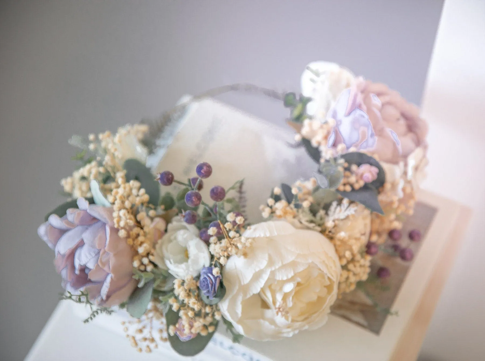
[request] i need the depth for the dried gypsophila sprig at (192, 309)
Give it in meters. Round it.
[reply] 0.34 m
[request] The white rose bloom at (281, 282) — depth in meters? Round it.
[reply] 0.33 m
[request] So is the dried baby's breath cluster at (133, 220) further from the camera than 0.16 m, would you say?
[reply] Yes
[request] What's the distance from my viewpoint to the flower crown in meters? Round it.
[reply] 0.33 m
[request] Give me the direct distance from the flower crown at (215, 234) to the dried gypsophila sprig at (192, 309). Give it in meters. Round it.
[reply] 0.05 m
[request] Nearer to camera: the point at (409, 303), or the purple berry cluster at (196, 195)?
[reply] The purple berry cluster at (196, 195)
